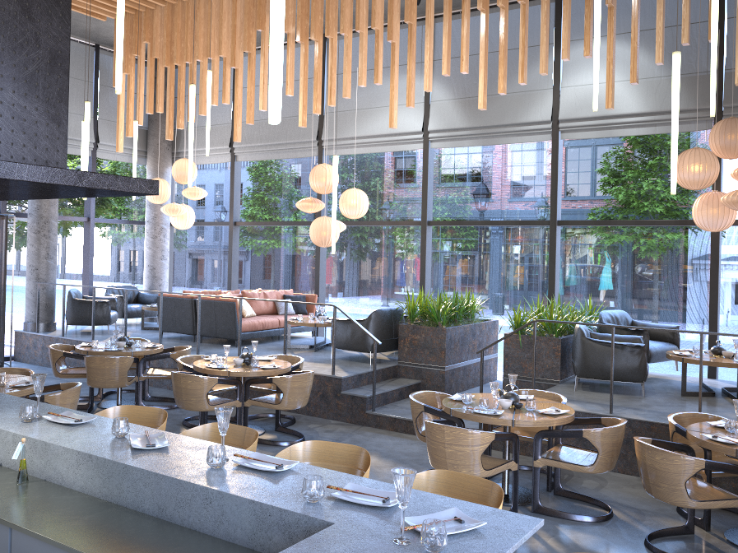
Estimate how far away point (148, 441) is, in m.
3.429
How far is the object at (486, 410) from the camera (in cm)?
592.5
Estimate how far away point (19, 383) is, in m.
6.540
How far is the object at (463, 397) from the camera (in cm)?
644.5
